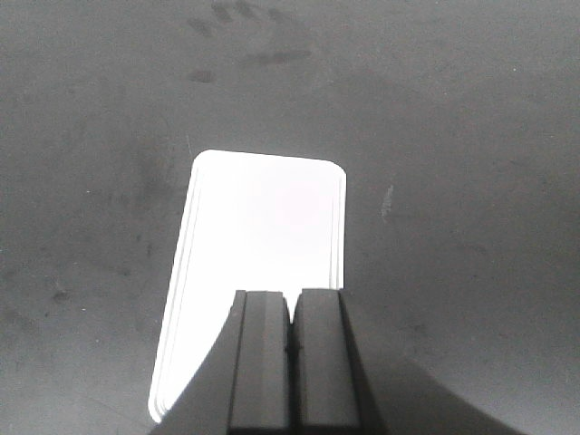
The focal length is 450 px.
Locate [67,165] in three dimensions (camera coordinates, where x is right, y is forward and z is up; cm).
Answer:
(-21.2, 43.1, 3.6)

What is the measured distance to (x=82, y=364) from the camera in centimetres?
36.0

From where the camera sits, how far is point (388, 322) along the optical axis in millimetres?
384

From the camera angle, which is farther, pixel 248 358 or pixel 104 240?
pixel 104 240

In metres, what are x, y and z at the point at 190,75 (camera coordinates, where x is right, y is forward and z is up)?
(-0.106, 0.483, 0.137)

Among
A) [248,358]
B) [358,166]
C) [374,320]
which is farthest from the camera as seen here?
[358,166]

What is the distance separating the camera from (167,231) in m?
0.408

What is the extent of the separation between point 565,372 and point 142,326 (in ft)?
1.160

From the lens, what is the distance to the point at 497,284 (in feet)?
1.329

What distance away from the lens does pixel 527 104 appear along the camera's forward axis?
492 millimetres

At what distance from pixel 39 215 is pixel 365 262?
298 mm

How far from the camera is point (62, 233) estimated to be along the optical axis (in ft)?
1.322

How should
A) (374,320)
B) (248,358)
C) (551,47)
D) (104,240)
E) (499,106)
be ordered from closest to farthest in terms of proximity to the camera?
(248,358)
(374,320)
(104,240)
(499,106)
(551,47)

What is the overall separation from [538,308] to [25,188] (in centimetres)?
47.6

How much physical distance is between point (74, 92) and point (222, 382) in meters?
0.464

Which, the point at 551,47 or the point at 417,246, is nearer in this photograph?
the point at 417,246

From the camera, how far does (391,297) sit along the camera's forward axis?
394 mm

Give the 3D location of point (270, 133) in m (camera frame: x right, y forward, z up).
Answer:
(-0.020, 0.457, 0.071)

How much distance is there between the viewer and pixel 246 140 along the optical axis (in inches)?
17.80

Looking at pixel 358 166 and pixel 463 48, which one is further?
pixel 463 48

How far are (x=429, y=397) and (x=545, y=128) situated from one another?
49.1 cm

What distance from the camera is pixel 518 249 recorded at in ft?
1.378

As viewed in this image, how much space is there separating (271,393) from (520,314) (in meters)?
0.386
